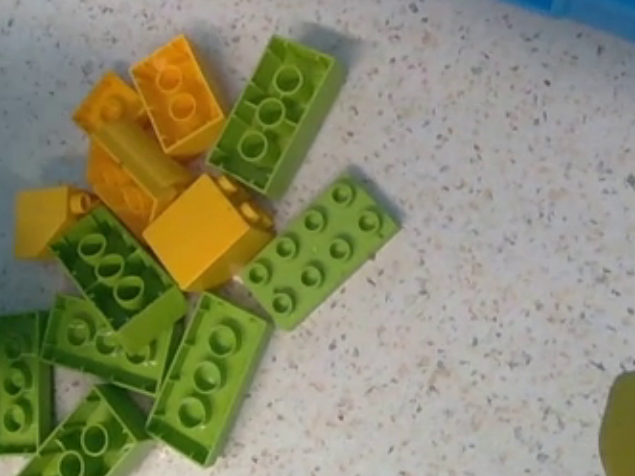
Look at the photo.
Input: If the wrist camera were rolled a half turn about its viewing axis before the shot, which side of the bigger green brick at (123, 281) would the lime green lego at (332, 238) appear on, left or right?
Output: Left.
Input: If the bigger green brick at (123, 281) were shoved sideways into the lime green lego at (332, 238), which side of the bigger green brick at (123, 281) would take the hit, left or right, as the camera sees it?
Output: Right.
